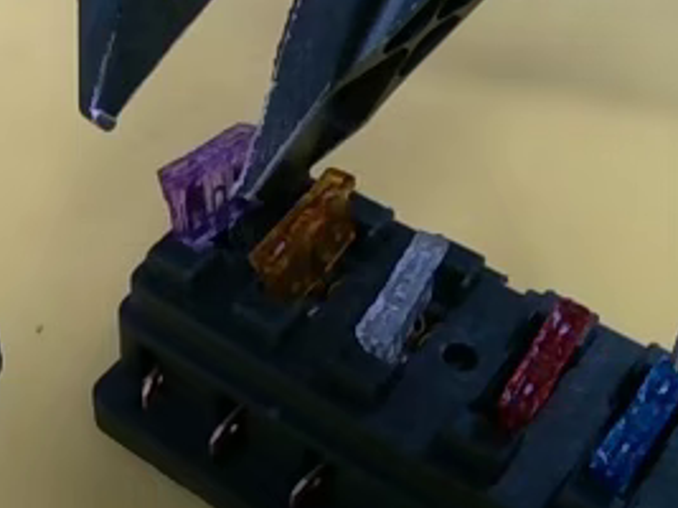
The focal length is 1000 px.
The distance from the camera to the purple fuse at (204,186) is 139 mm.
From where the picture was taken, the amber fuse at (303,232) is about 133 mm away.
Looking through the camera, the spot at pixel (113,425) is about 149 mm away.
As the crow flies, the purple fuse at (204,186) to the amber fuse at (303,232) is 17 mm.
Looking through the camera, the spot at pixel (458,468) is about 123 mm away.
The camera is separated from the spot at pixel (465,445) by 122 mm.
The spot at pixel (481,425) and the spot at pixel (458,468) sit about 6 mm from each other.
